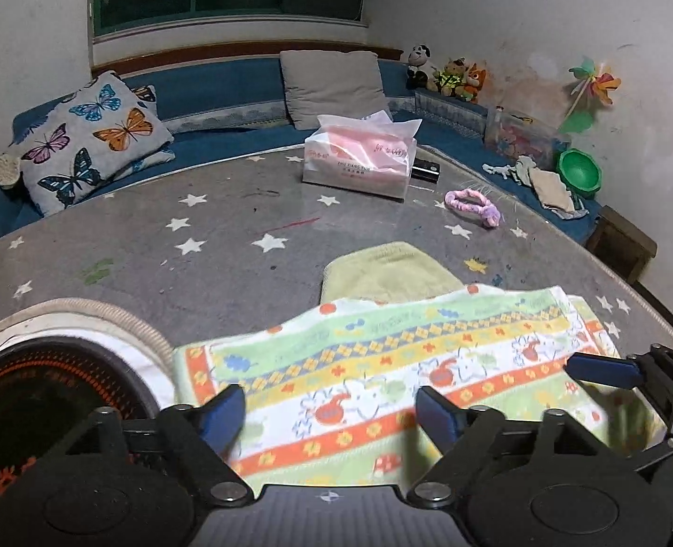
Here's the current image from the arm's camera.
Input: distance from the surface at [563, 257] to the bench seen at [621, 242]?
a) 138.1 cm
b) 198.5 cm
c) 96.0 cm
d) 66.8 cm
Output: a
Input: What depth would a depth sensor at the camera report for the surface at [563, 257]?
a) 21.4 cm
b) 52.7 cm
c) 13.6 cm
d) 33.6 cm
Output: d
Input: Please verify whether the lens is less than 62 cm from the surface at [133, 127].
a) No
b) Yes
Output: a
